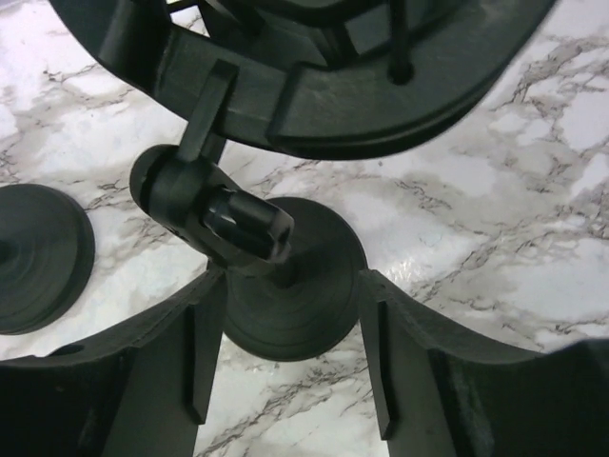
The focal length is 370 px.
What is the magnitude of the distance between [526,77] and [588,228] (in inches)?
4.74

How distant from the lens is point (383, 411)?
4.12 inches

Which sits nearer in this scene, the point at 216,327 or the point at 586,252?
the point at 216,327

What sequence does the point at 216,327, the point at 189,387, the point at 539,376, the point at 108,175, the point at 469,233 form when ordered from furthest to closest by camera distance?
the point at 108,175 → the point at 469,233 → the point at 216,327 → the point at 189,387 → the point at 539,376

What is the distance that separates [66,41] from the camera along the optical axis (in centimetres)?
31.6

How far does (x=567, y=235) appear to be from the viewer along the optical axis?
0.25 meters

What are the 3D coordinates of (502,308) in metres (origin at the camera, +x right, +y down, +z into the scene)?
(0.129, 0.051, 0.243)

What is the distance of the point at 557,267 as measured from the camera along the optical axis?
247mm

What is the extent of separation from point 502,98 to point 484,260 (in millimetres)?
124

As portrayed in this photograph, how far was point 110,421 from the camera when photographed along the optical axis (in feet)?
0.21

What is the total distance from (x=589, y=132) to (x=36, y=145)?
421 mm

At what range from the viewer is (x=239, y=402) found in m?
0.24

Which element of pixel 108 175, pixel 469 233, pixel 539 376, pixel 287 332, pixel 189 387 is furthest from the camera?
pixel 108 175

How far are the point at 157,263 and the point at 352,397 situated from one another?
16.2cm

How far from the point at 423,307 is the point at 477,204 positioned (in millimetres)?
186

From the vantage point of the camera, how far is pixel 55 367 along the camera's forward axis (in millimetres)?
50

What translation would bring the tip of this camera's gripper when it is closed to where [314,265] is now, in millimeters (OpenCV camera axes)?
(11, 3, 93)

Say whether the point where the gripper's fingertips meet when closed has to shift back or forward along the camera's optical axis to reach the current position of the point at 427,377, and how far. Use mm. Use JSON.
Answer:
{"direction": "back", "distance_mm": 83}

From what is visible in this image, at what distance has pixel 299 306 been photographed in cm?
23.8

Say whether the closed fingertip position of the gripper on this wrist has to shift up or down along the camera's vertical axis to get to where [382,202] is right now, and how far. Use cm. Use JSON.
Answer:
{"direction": "up", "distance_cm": 4.0}

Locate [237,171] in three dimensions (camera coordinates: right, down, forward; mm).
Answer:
(-52, -44, 278)

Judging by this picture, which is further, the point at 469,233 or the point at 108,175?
the point at 108,175

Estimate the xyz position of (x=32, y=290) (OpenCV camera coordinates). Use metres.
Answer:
(-0.188, 0.041, 0.253)

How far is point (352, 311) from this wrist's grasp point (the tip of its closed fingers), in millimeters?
102

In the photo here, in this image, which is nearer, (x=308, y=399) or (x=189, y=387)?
(x=189, y=387)

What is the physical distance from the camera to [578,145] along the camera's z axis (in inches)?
10.40

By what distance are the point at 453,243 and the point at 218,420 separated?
195 millimetres
